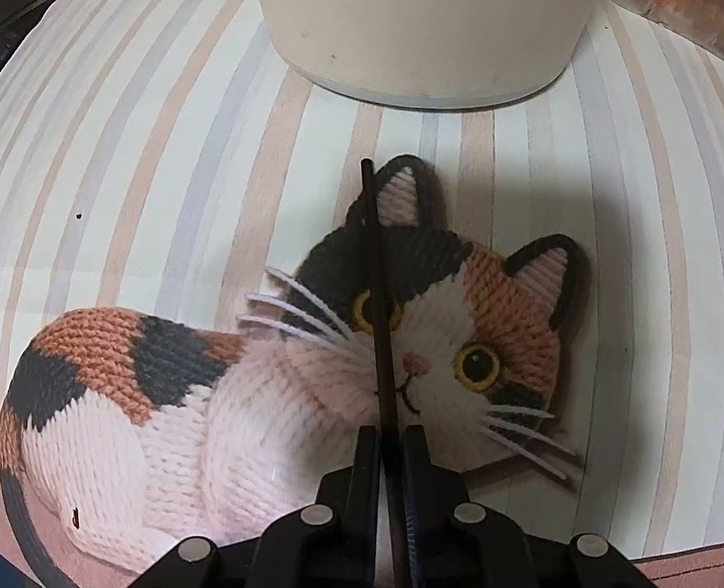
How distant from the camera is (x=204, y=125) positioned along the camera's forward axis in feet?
0.527

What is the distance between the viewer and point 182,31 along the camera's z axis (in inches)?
7.36

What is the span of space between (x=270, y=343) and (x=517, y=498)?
98 mm

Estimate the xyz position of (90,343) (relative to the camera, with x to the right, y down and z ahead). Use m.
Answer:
(-0.112, 0.017, 0.134)

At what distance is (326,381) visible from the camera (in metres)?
0.120

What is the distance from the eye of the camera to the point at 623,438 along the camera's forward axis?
112mm

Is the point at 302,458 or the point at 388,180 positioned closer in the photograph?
the point at 302,458

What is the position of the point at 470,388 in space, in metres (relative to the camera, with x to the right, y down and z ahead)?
(0.033, 0.029, 0.116)

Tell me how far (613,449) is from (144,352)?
175 millimetres

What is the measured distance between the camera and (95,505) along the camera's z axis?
4.61 inches

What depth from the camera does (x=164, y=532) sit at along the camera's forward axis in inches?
4.43

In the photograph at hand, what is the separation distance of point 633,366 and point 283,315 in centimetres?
12.8

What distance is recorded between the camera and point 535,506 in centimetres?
10.9

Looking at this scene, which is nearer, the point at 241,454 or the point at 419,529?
the point at 419,529

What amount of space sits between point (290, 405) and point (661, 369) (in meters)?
0.137

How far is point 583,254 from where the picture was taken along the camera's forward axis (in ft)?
0.428

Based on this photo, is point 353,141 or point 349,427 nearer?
point 349,427

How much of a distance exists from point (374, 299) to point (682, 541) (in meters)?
0.161

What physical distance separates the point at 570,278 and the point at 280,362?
10.5 cm

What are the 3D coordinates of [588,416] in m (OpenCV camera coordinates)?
(0.079, 0.041, 0.116)

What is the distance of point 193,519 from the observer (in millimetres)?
113
